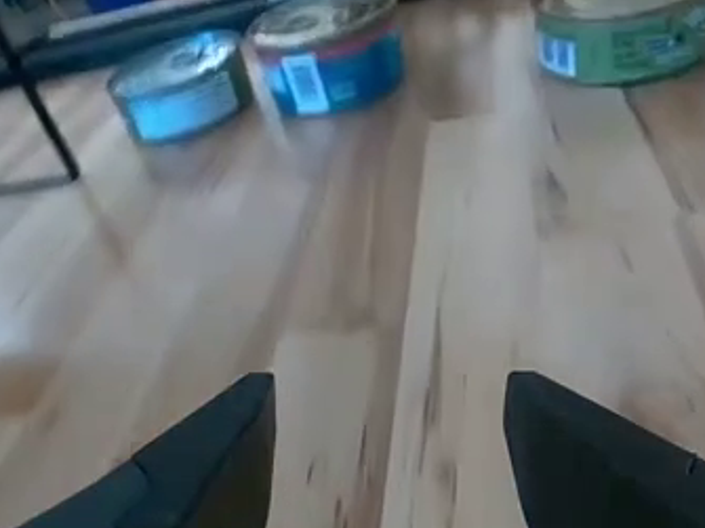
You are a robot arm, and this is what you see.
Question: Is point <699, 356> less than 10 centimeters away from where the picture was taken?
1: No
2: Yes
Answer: 1

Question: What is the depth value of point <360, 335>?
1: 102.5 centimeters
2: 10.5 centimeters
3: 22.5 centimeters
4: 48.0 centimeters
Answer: 3

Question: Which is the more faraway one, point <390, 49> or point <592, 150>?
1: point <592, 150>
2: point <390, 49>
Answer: 2

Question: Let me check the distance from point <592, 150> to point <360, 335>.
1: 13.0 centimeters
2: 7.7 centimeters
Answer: 1

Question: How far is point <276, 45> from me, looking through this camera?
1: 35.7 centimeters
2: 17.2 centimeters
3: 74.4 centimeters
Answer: 1

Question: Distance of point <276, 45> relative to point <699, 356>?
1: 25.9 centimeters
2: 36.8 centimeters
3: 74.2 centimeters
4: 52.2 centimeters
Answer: 1

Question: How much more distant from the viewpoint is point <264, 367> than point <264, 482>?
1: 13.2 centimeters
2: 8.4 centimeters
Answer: 1

